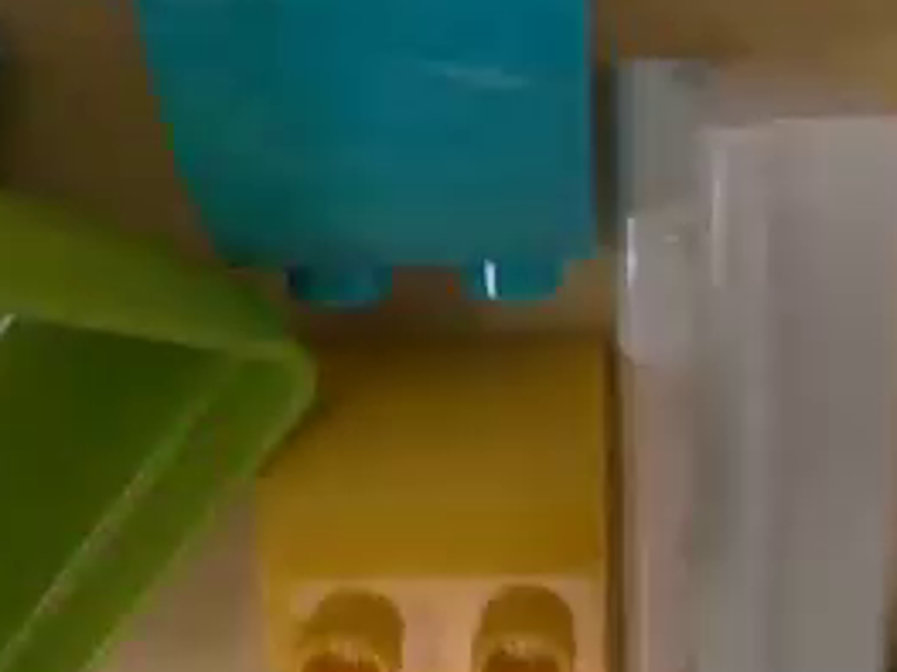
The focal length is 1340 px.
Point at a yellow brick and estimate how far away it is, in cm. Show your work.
Pixel: (441, 632)
Opposite edges: (264, 627), (612, 624)
Size in pixels = √((612 - 264)² + (627 - 624)²) = 348 px
Physical size ≈ 3.1 cm
Depth = focal length × physical size / size in pixels = 1340 × 3.1 / 348 = 11.9 cm
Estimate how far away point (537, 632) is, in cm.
11.8
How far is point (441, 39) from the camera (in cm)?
9.9
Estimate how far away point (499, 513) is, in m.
0.119
